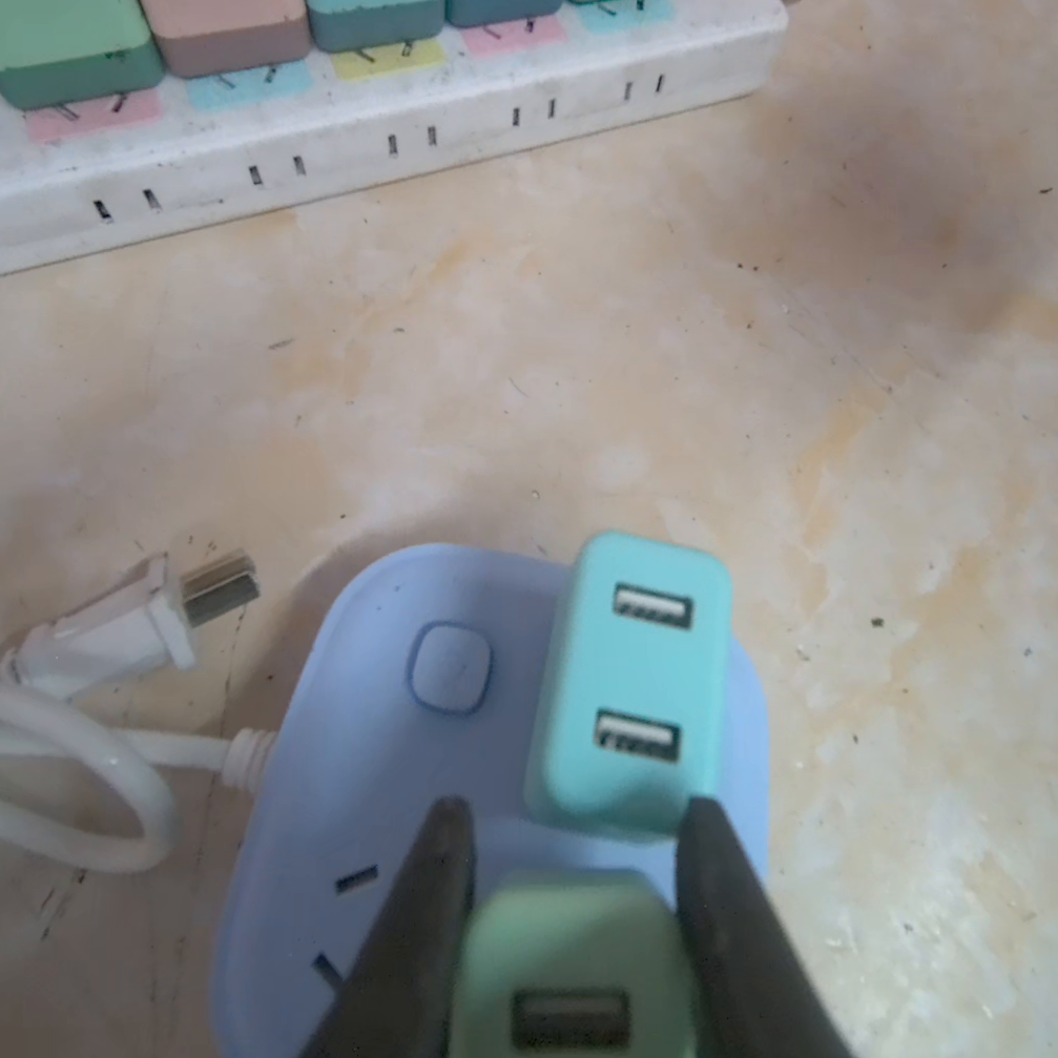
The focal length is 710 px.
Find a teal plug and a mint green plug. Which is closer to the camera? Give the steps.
Teal plug: pixel (627, 729), depth ≈ 10.3 cm
Mint green plug: pixel (572, 1001), depth ≈ 6.5 cm
Compare the depths: 6.5 < 10.3
Answer: mint green plug
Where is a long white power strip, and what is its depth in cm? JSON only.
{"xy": [46, 187], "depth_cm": 18.9}
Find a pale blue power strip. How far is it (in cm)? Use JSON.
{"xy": [417, 695], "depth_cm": 14.2}
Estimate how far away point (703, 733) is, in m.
0.103
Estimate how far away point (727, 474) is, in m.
0.207
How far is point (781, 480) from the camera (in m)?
0.209
